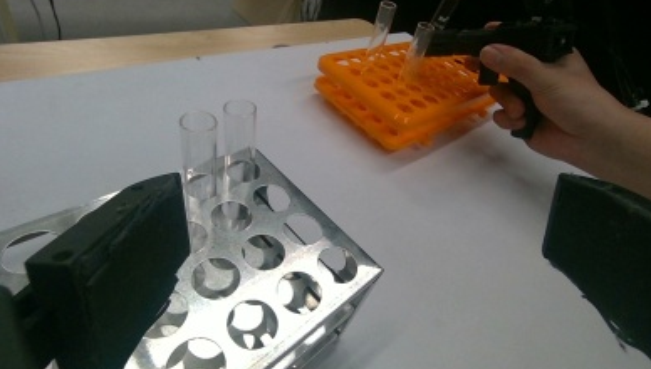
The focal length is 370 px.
deeper object, the spot at pixel (44, 156) vs the spot at pixel (269, 129) = the spot at pixel (269, 129)
camera distance the spot at pixel (492, 282) minus the spot at pixel (47, 227) = 13.9 cm
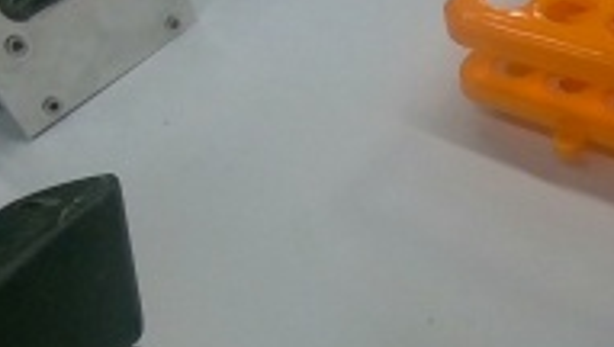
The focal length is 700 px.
deeper object, the spot at pixel (245, 56) vs the spot at pixel (461, 14) = the spot at pixel (245, 56)
camera distance the spot at pixel (287, 4) minus the spot at pixel (567, 178) = 13.0 cm
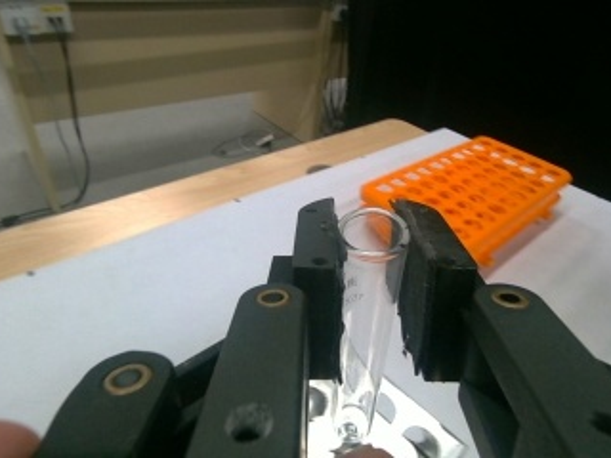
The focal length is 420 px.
deeper object, the spot at pixel (556, 266) vs the spot at pixel (125, 342) = the spot at pixel (556, 266)
